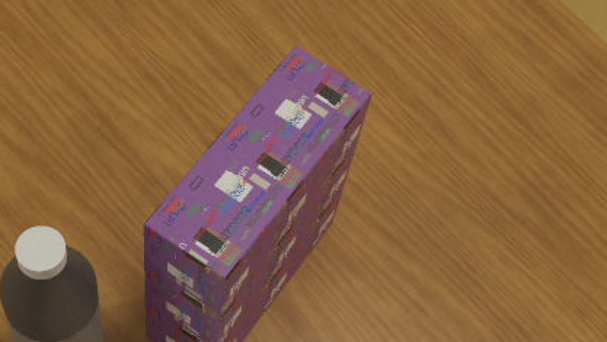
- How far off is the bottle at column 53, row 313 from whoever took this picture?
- 75.6 cm.
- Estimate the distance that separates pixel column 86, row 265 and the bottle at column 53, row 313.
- 4.0 cm.
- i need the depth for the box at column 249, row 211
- 74.8 cm.
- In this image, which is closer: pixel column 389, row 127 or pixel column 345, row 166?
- Pixel column 345, row 166.
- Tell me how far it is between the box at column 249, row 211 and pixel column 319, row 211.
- 14.4 cm.
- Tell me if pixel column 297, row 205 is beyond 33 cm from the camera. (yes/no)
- Yes.
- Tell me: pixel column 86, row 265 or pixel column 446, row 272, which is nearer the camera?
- Pixel column 86, row 265.
